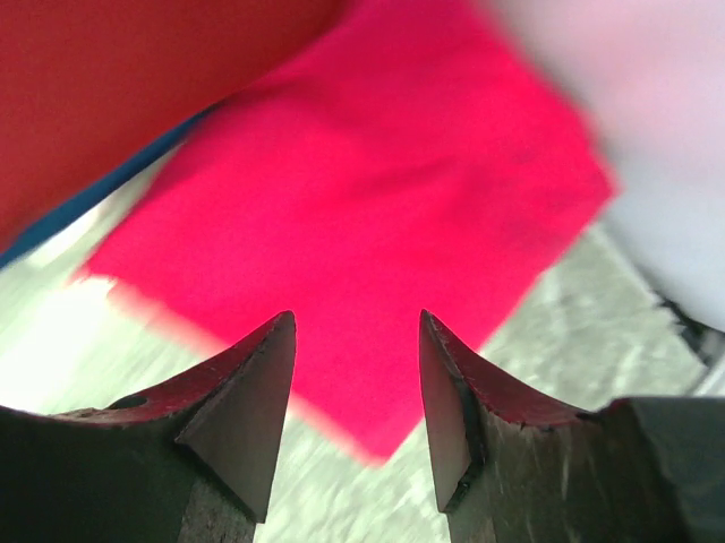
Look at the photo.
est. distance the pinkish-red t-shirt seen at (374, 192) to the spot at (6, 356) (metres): 0.21
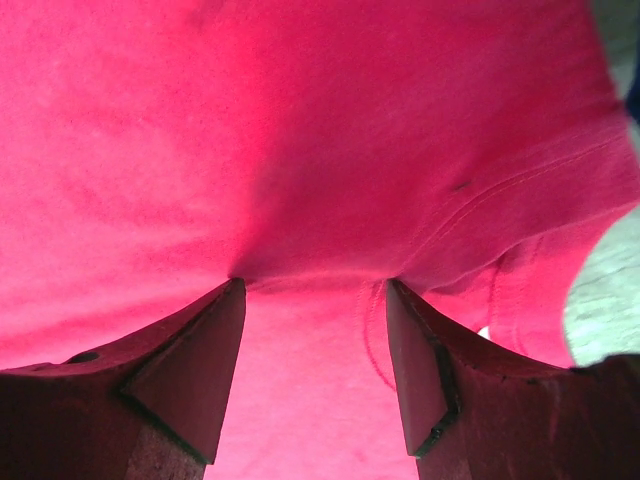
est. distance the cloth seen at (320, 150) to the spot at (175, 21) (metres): 0.05
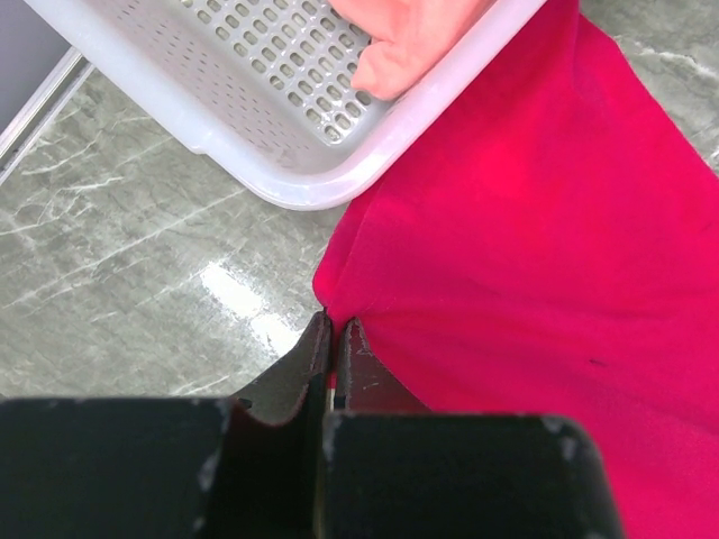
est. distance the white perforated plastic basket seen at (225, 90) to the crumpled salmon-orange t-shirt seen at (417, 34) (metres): 0.10
